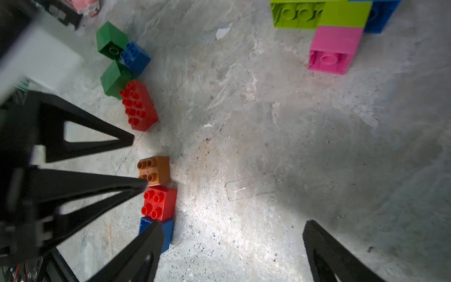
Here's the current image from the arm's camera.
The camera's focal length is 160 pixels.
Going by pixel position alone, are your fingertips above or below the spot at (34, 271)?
Above

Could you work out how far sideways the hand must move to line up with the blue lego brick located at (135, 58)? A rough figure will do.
Left by 14 centimeters

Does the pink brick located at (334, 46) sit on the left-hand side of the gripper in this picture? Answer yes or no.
No

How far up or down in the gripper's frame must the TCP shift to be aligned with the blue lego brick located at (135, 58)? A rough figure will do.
Up by 8 centimeters

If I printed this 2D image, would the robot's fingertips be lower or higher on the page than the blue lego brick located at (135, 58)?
Lower

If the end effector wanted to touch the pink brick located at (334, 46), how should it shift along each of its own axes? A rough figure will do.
Right by 8 centimeters, up by 9 centimeters, forward by 8 centimeters

